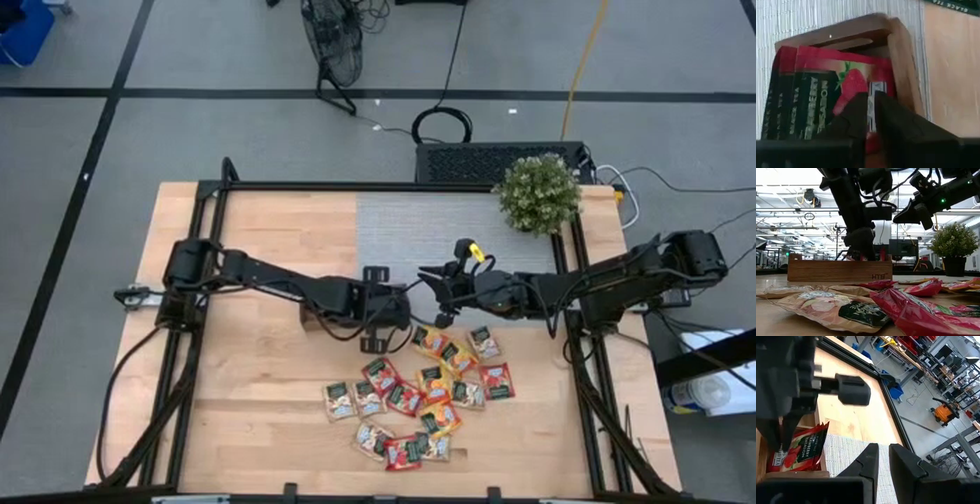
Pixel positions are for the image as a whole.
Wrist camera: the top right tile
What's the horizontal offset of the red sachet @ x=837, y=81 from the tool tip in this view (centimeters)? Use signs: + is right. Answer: -1.7
